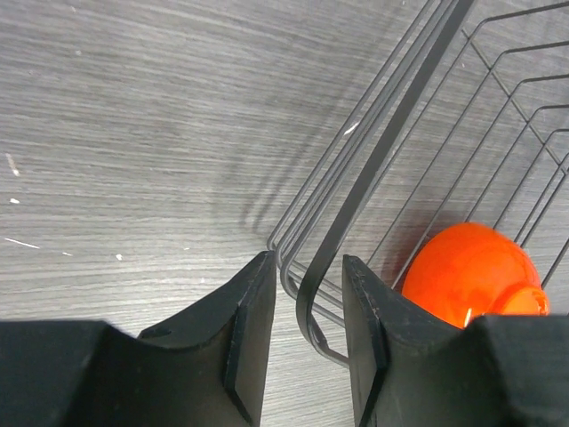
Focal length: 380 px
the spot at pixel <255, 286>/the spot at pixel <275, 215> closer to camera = the spot at pixel <255, 286>
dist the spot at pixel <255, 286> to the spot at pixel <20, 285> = 163 mm
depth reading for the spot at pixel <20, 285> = 207 mm
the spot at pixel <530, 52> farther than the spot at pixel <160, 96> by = 92 mm
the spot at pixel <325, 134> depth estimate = 252 mm
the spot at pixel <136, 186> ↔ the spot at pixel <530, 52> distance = 323 mm
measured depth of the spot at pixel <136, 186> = 217 mm
